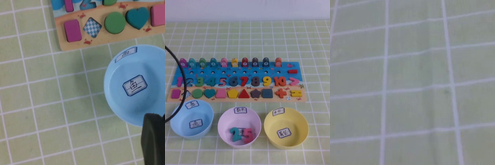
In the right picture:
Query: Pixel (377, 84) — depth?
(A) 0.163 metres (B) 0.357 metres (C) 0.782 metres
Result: B
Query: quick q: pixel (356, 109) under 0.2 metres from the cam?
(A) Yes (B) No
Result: B
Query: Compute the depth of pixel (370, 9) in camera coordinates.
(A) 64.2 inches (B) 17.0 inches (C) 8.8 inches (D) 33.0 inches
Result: B
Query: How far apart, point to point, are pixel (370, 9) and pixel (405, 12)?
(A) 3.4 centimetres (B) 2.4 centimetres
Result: A
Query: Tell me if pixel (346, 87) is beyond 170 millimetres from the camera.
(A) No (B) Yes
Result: B
